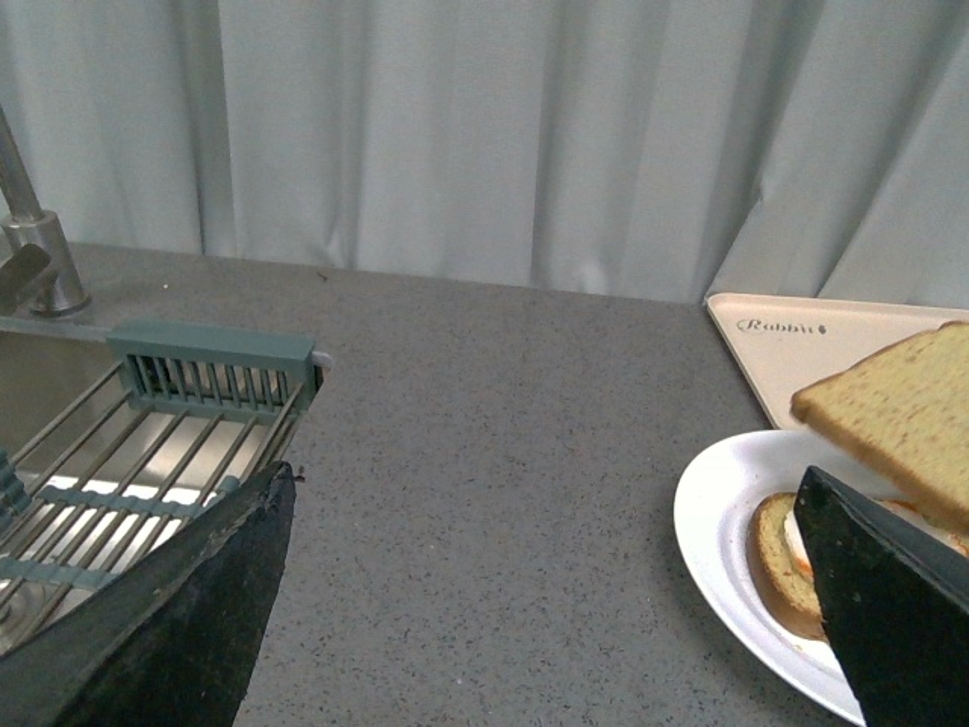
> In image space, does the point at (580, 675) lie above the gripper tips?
Nope.
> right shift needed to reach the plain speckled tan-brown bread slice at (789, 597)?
Yep.
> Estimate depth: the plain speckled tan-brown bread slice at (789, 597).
0.348 metres.
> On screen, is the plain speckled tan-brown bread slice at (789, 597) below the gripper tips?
Yep.
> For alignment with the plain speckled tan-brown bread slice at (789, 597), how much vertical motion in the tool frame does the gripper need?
0.220 metres down.
